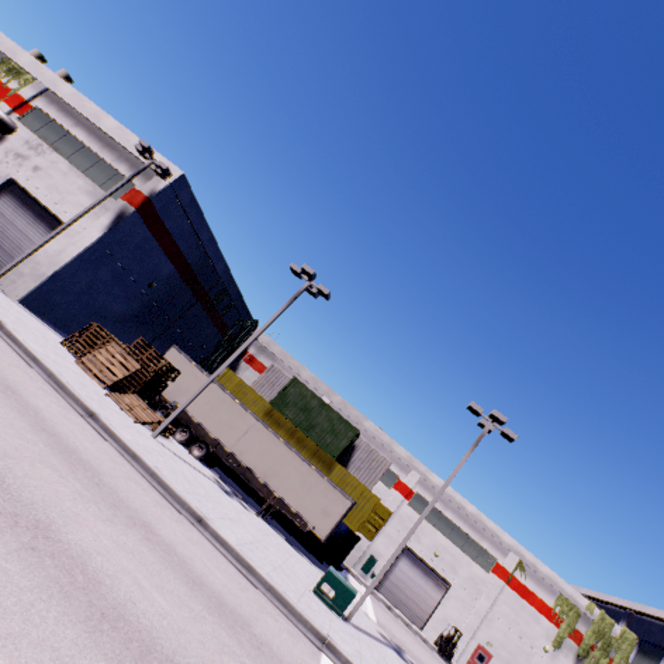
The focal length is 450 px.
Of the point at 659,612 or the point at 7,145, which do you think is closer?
the point at 7,145

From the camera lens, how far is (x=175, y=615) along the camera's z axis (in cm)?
769

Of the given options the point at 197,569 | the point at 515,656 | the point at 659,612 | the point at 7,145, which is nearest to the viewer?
the point at 197,569

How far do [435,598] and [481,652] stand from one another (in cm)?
531

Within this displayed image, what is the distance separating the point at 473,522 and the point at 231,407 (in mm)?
25074

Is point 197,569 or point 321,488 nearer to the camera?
point 197,569

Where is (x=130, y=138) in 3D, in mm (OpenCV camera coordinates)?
(-11667, -11272, 28177)

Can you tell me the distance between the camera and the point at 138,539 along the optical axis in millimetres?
9437

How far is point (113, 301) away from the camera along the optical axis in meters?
29.6

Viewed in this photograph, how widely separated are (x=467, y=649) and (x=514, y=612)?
4.93 meters

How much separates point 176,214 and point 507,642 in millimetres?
41292

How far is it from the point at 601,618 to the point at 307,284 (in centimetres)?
3805

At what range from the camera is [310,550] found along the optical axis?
28276 mm

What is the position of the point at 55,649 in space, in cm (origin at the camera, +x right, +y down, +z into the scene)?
(-295, 344, 503)

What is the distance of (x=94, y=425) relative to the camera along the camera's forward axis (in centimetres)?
1478

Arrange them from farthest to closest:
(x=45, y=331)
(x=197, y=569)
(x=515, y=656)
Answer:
(x=515, y=656)
(x=45, y=331)
(x=197, y=569)

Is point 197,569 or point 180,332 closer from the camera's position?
point 197,569

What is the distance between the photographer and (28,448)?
9.44m

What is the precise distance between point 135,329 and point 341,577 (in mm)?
23361

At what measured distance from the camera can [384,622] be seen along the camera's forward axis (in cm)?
2650

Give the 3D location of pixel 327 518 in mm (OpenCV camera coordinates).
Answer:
(-177, 10787, 25629)

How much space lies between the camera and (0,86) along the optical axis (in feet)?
99.9

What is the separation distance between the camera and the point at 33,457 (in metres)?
9.16
